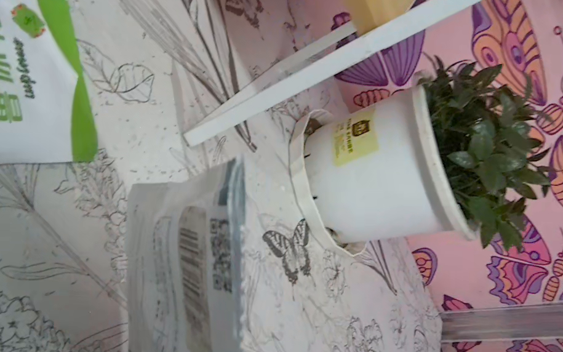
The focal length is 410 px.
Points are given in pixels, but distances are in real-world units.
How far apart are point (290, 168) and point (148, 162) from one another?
193mm

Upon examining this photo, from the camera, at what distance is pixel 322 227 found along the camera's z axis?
0.45m

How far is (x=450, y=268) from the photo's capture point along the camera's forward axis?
0.76 metres

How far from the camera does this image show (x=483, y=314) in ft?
2.52

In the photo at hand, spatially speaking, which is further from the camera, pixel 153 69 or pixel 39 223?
pixel 153 69

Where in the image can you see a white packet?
[186,258]

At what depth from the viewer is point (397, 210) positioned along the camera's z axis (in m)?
0.42

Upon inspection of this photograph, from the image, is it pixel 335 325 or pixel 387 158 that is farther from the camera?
pixel 335 325

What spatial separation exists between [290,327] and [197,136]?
18.3cm

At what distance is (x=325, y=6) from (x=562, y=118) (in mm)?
351

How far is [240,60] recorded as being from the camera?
0.42 meters

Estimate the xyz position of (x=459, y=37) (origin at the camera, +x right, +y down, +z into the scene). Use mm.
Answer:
(241, -179, 598)

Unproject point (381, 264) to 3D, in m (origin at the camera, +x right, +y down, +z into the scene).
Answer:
(0.135, 0.114, 0.604)

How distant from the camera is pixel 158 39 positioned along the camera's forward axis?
32.6cm

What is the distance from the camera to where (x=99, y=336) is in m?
0.22

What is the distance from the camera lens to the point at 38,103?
22.0 centimetres

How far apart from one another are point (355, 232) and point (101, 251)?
29.1 centimetres

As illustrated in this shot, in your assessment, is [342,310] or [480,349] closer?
[342,310]
